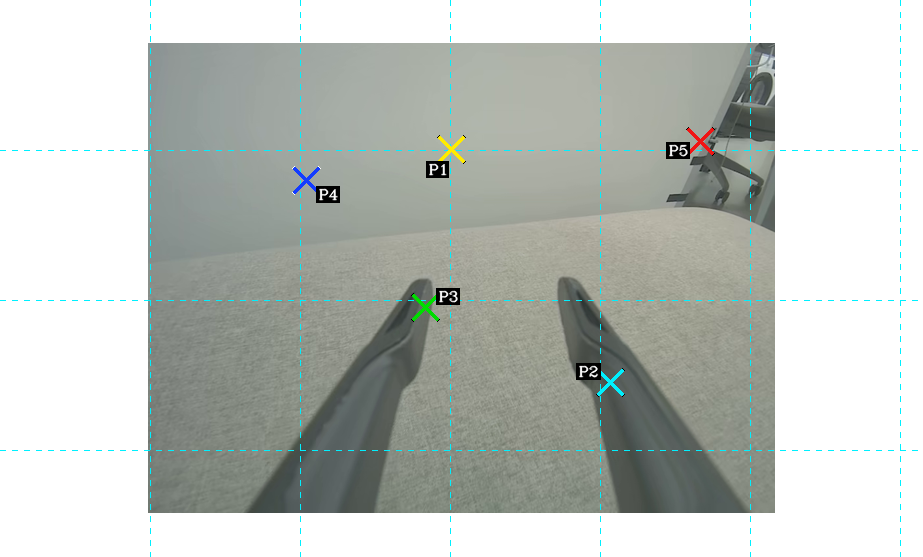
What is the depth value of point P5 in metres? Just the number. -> 0.648
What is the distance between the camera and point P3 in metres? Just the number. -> 0.097
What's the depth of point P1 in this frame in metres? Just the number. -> 0.522
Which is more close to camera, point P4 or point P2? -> point P2
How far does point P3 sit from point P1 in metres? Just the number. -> 0.481
